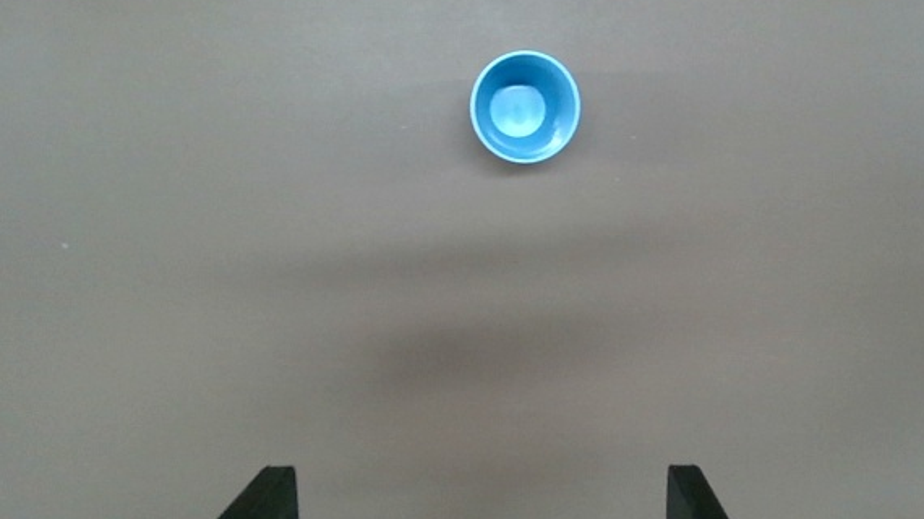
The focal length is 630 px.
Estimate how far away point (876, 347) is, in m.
0.62
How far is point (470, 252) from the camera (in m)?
0.57
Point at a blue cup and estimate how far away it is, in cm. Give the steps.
Position in the image: (524, 106)
Edges: (525, 51), (525, 162)
Size in the image = 162 − 51 = 111 px
Real size ≈ 8.9 cm
Depth = focal length × real size ÷ size in the image = 630 × 8.9 ÷ 111 = 50.5 cm
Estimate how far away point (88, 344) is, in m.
0.56
